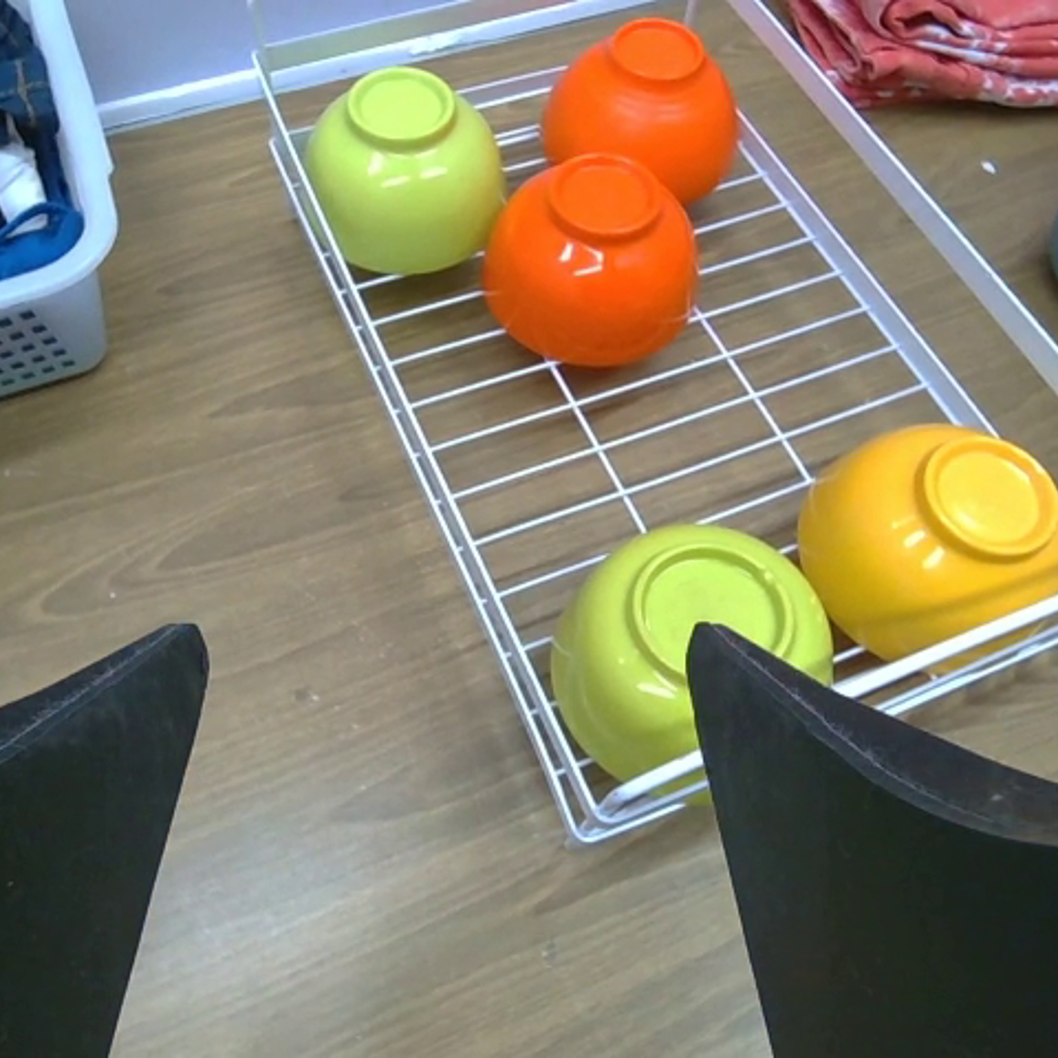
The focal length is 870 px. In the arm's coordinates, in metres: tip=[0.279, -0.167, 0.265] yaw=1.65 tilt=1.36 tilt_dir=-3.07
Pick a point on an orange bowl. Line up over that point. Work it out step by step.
Orange bowl: pixel (642, 98)
Spot straight below the gripper: (443, 856)
Error right in the image ≈ 0.095 m
Error up in the image ≈ 0.355 m
Image right, in the arm's axes = (cos(yaw), sin(yaw)) = (cos(1.65), sin(1.65)) = (-0.079, 0.997)
Image up, in the arm's axes = (-sin(yaw), cos(yaw)) = (-0.997, -0.079)
Move = error right × image right + error up × image up = 0.095 × (-0.079, 0.997) + 0.355 × (-0.997, -0.079) = (-0.361, 0.067) m
Goal = tip + move = (0.279, -0.167) + (-0.361, 0.067) = (-0.082, -0.100) m
Length of the move = √((-0.361)² + 0.067²) = 0.367 m
Lined up before moving (within 0.02 m)? 0.367 ≥ 0.02, so no
